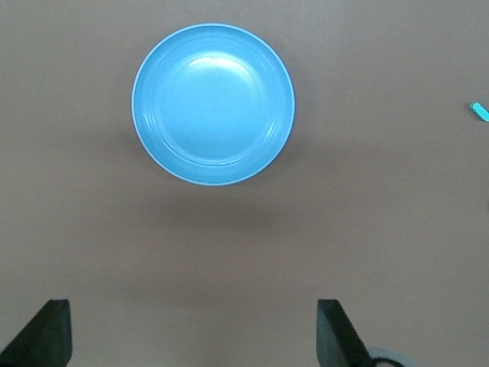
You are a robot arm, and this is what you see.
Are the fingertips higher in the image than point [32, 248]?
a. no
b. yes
a
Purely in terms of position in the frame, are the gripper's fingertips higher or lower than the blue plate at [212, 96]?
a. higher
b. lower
b
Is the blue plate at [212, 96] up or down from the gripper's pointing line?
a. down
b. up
b
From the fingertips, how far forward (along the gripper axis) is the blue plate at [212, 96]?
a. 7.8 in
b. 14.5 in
b
